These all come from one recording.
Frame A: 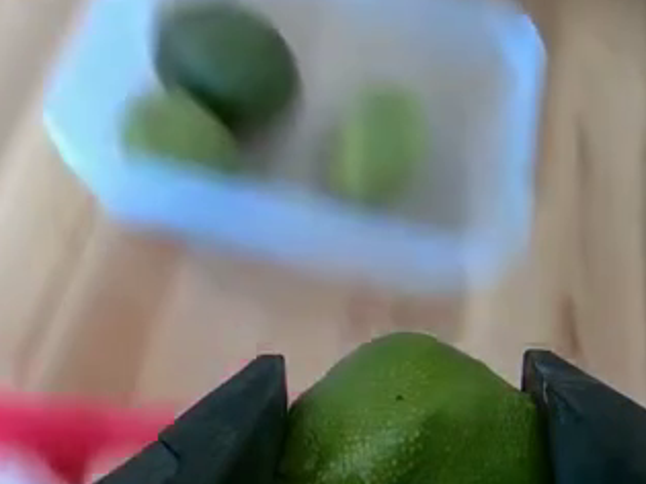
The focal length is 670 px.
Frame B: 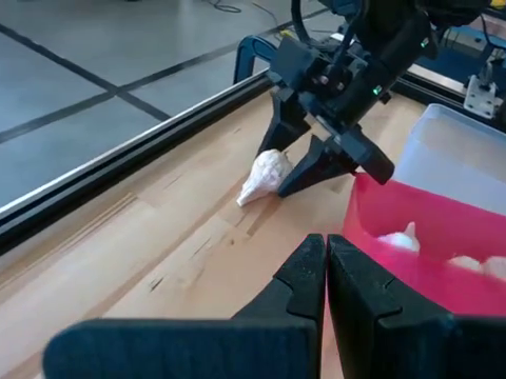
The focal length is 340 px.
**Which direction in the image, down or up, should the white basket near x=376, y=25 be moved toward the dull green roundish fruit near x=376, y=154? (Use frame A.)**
down

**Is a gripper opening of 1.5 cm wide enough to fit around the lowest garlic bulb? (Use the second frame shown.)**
no

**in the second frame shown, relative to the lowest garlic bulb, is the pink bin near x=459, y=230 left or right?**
right

